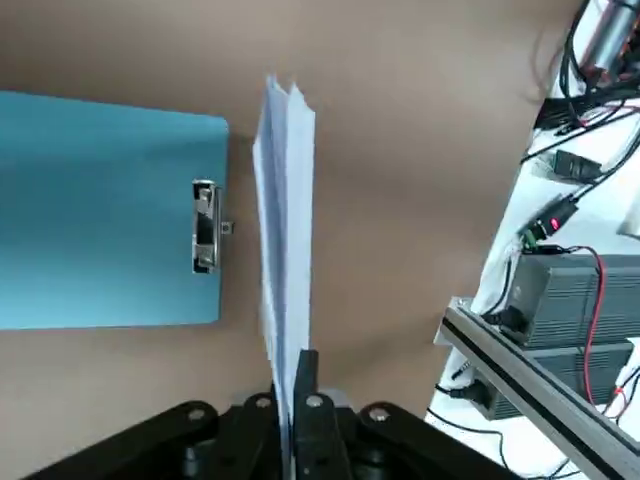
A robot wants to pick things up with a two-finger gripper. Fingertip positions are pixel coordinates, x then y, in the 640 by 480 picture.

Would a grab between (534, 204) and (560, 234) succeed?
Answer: Yes

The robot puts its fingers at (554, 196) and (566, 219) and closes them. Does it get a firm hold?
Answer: Yes

